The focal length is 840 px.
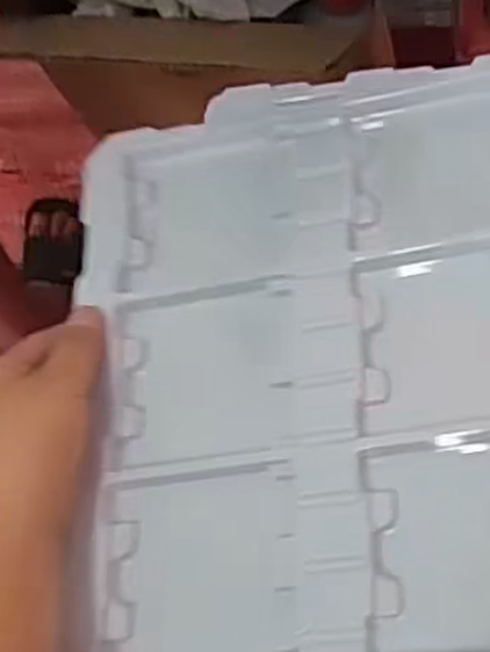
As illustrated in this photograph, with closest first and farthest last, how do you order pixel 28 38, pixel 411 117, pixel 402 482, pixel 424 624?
pixel 424 624 < pixel 402 482 < pixel 411 117 < pixel 28 38

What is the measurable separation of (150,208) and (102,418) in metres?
0.13

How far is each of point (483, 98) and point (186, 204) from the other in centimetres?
17.1

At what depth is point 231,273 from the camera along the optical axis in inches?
17.88

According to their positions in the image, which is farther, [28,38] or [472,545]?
[28,38]

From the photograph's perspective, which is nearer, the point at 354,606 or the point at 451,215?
the point at 354,606

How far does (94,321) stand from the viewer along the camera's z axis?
457 millimetres

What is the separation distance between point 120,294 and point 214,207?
70mm

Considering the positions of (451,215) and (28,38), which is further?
(28,38)

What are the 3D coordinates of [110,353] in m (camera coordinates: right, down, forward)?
(-0.068, 0.015, 0.452)

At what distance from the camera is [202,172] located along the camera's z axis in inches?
19.23

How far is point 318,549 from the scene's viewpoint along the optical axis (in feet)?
1.21

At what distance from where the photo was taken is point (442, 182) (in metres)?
0.43

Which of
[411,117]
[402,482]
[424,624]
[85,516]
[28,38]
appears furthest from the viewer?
[28,38]

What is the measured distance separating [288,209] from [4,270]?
590 mm

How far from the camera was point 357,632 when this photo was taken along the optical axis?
34.3 centimetres

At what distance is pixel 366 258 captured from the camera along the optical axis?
42.5 centimetres

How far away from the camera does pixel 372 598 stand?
34.8 cm

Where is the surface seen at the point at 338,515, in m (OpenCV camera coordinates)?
(0.042, 0.085, 0.370)

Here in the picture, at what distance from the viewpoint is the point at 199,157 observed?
49.5 centimetres

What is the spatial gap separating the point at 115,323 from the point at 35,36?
48.7cm

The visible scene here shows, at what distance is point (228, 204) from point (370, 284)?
0.10 metres

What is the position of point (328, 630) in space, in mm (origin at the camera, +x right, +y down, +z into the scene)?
(35, 131, 349)
